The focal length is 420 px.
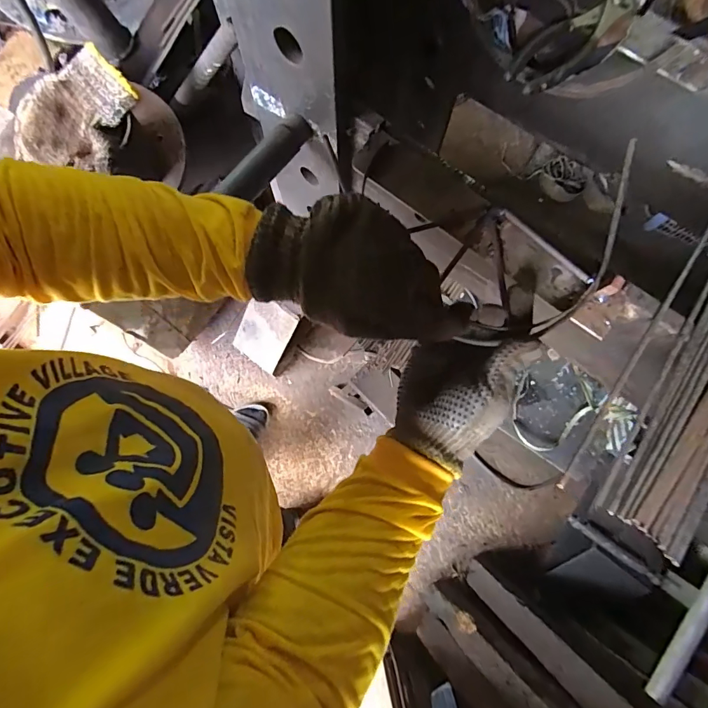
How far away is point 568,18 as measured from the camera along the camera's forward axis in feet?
1.376

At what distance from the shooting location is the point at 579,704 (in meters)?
0.781

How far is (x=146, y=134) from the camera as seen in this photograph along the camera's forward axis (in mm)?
532

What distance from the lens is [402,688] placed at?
0.925 m

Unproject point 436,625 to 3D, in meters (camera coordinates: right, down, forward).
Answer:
(0.217, 0.714, 1.127)

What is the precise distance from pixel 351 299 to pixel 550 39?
1.151 feet

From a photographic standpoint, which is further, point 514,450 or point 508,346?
point 514,450

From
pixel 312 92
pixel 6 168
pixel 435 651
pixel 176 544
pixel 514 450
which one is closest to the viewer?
pixel 176 544

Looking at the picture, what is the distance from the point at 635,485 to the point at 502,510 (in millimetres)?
990

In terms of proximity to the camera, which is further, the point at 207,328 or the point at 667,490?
the point at 207,328

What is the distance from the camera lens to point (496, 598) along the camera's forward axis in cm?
104.2

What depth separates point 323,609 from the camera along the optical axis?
11.40 inches

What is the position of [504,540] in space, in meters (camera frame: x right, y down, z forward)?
(0.433, 0.534, 1.222)

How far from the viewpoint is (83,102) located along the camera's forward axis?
0.441m

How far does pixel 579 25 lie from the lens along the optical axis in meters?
0.419

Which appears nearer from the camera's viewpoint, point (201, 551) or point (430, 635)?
point (201, 551)

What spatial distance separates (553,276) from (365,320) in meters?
0.185

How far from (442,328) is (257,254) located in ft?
0.485

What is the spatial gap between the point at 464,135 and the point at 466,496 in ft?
4.057

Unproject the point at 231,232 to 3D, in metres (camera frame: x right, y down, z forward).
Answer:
(-0.090, -0.090, 0.306)

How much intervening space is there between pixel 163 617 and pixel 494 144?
1.644 metres

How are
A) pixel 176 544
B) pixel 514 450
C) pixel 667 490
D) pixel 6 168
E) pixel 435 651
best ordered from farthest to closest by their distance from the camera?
pixel 514 450 → pixel 435 651 → pixel 667 490 → pixel 6 168 → pixel 176 544

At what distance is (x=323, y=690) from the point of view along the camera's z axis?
0.869 feet
